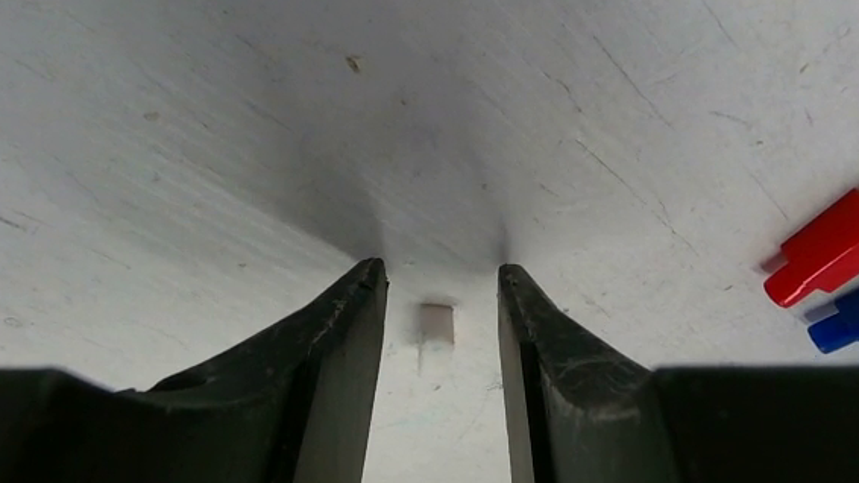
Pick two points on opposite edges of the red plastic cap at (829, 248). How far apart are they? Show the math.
Physical size ≈ 1.7 cm
Edges: (811, 222), (850, 279)
Size in the image = √((850 − 811)² + (279 − 222)²) = 69 px
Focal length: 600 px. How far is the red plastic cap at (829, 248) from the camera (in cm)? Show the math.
Distance from the camera = focal length × physical size / size in the image = 600 × 1.7 / 69 = 14.8 cm
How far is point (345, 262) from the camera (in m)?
0.152
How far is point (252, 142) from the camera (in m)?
0.124
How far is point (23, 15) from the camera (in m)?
0.103
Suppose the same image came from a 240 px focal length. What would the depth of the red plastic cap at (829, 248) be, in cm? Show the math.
Distance from the camera = focal length × physical size / size in the image = 240 × 1.7 / 69 = 5.9 cm
